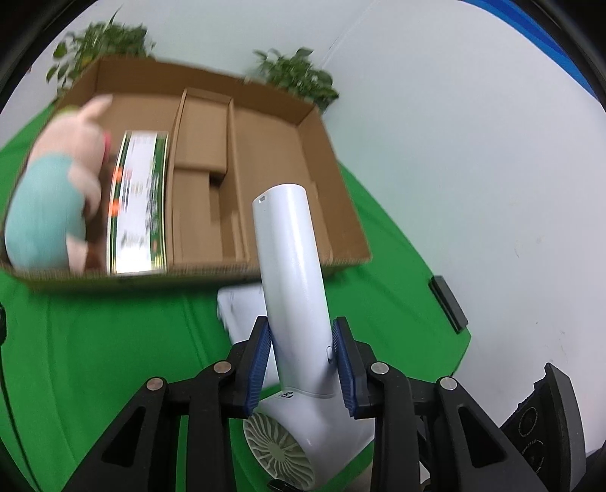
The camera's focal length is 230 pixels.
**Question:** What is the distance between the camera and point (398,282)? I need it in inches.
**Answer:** 19.6 in

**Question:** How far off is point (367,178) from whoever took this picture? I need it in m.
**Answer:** 0.827 m

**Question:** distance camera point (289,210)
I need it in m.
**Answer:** 0.119 m

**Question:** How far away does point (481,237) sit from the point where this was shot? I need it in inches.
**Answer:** 21.3 in

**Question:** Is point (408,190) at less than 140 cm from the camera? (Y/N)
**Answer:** Y

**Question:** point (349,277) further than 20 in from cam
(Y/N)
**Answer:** N

